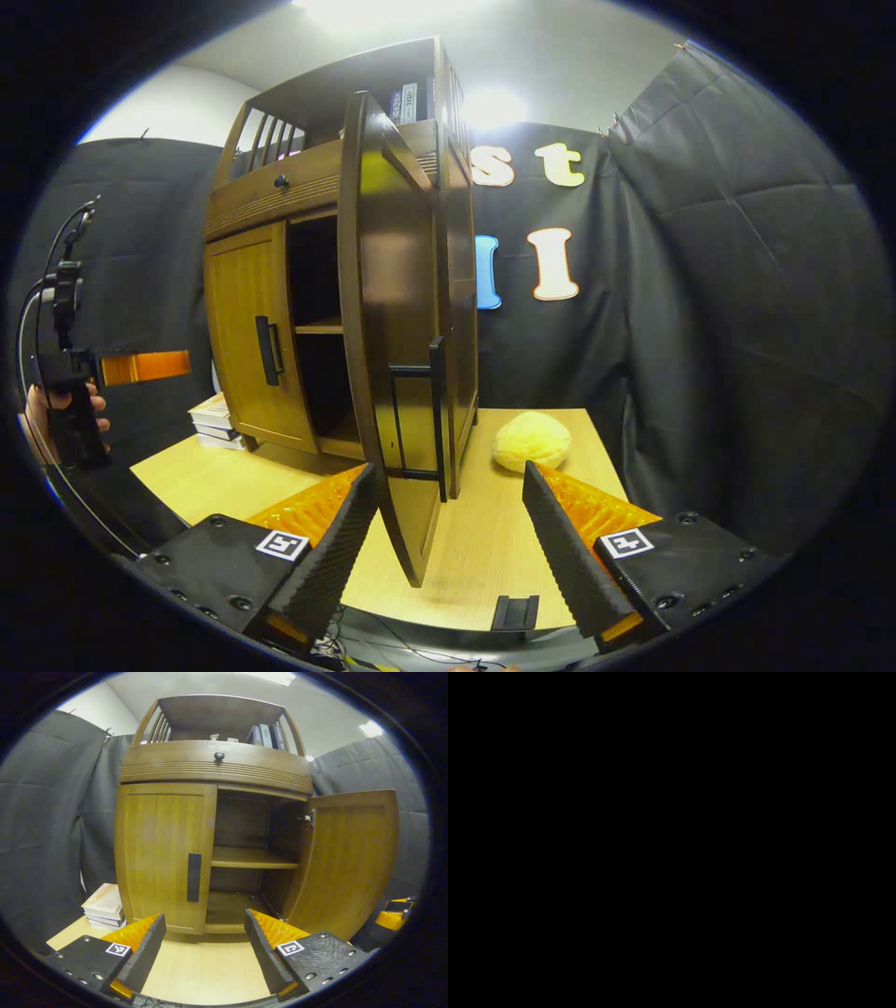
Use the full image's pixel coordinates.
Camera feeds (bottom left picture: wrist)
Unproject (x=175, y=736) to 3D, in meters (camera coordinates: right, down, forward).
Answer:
(-0.247, -0.660, 0.624)

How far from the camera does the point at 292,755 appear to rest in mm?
375

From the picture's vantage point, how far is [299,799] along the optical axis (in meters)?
0.415

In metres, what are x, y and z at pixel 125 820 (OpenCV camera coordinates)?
(-0.264, -0.062, 0.345)

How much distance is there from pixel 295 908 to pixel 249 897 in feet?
1.233

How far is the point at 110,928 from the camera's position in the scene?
397 millimetres

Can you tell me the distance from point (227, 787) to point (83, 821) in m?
1.013

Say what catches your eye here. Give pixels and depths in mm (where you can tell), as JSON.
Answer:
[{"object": "wooden double-door shoe cabinet", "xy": [214, 768], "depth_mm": 361}, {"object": "dark vertical handle", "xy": [194, 877], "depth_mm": 369}, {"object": "table", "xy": [204, 967]}, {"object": "inner shelf", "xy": [251, 858]}]

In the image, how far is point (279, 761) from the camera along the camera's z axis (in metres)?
0.374

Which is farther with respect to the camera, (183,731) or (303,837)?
(183,731)

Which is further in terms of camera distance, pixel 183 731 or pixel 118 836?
pixel 183 731

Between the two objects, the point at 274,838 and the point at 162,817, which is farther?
the point at 274,838

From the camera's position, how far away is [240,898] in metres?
0.746

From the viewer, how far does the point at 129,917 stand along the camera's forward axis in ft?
1.301

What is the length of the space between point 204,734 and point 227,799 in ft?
1.478

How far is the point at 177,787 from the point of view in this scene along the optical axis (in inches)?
13.71

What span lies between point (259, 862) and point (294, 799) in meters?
0.245

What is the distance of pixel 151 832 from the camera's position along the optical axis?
1.178 ft
